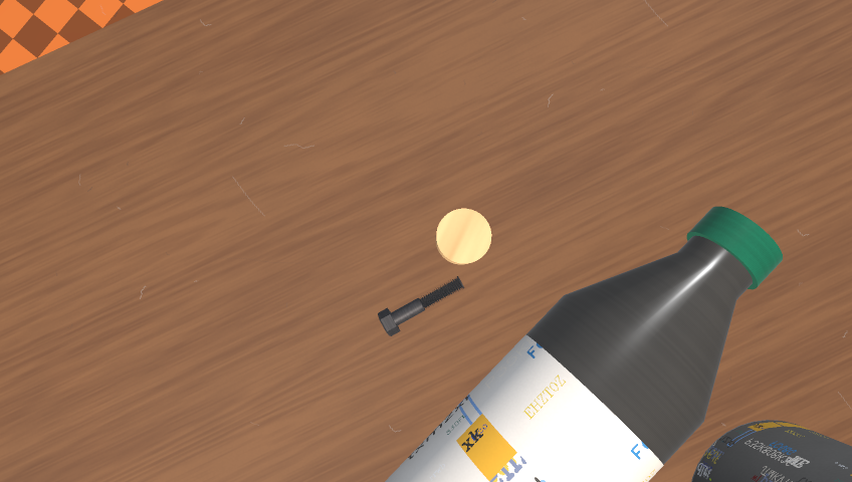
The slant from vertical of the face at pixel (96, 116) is 90 deg.
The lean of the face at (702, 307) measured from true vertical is 65 deg.
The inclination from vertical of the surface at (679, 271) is 42 deg.
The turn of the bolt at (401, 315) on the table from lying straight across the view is 29 deg.
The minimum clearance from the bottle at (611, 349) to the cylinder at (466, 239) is 3 cm.
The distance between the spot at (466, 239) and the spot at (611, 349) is 7 cm.
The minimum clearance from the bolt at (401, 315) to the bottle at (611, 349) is 3 cm.
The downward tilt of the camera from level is 87 deg.
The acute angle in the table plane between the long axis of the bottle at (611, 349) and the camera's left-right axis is 46 deg.
